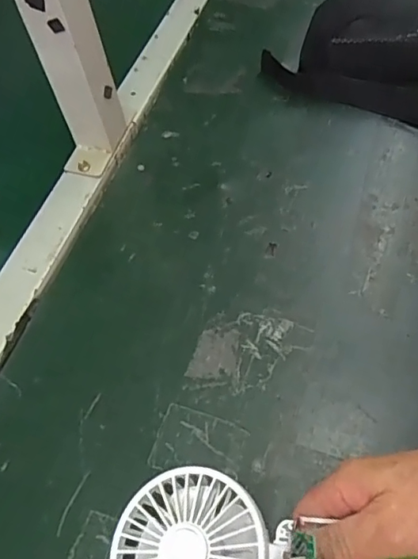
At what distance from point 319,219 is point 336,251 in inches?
1.46

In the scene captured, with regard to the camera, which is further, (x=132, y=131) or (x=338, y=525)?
(x=132, y=131)

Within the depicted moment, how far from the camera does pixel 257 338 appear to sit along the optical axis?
406 millimetres

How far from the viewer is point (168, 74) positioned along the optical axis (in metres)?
0.59

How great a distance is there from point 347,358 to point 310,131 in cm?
24.7

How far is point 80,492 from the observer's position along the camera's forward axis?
366 millimetres

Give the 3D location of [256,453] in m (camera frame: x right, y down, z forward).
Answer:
(0.034, 0.119, 0.361)

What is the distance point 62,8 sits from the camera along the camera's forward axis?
0.40 meters

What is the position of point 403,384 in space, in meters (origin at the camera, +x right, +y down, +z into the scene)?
(0.143, 0.076, 0.373)

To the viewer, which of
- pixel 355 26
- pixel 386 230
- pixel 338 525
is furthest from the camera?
pixel 355 26

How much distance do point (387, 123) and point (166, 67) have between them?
263mm

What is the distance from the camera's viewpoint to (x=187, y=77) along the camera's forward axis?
1.901 ft

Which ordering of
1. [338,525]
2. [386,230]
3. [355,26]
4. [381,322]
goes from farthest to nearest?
[355,26]
[386,230]
[381,322]
[338,525]

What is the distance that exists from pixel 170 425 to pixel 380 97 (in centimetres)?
37.8

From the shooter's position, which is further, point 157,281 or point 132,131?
point 132,131

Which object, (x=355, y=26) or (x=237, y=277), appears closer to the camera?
(x=237, y=277)

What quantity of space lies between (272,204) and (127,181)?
0.477 ft

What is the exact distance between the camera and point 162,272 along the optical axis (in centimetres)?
45.2

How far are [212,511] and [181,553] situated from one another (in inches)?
1.09

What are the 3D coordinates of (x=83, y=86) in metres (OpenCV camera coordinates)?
(-0.110, -0.172, 0.459)

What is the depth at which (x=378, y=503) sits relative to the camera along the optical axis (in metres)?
0.27

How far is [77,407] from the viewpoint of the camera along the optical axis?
0.39 meters

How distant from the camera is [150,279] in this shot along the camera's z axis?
45.1 centimetres
